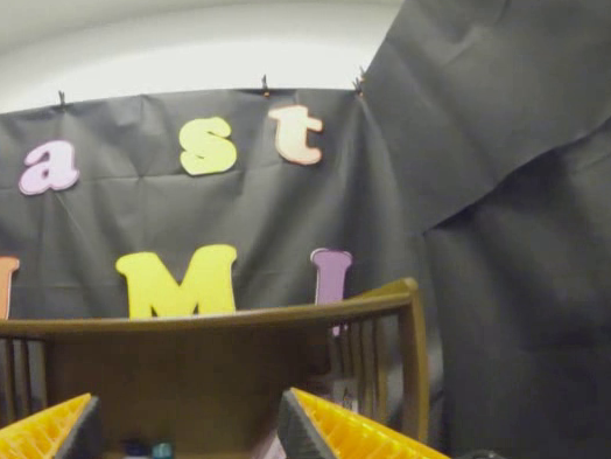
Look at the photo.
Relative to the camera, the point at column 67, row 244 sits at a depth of 89.6 cm.
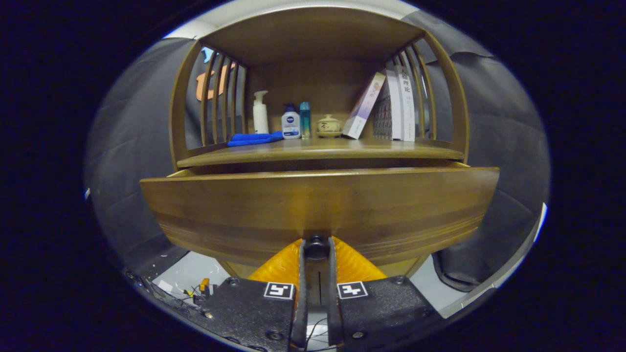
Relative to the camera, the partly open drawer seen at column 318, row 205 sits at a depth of 13.3 cm.
